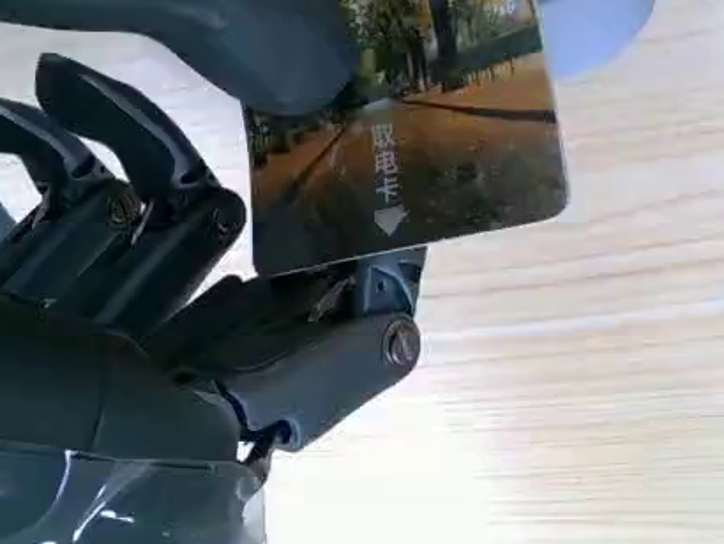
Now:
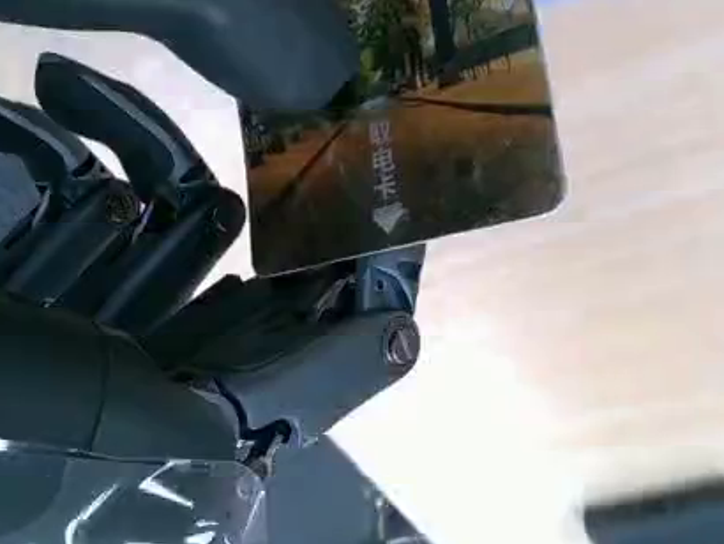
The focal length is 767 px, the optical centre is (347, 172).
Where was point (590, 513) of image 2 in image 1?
out of view
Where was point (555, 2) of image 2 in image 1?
hidden
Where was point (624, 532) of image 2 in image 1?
out of view
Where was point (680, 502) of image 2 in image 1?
out of view
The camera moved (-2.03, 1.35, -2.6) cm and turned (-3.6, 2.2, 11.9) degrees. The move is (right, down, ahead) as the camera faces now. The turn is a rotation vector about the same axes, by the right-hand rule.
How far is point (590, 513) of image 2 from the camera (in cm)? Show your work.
Same point in image 1: out of view, so can't triangulate
Depth ≈ 37.2 cm
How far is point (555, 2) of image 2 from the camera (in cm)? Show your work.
Same point in image 1: hidden, so can't triangulate
Depth ≈ 18.9 cm
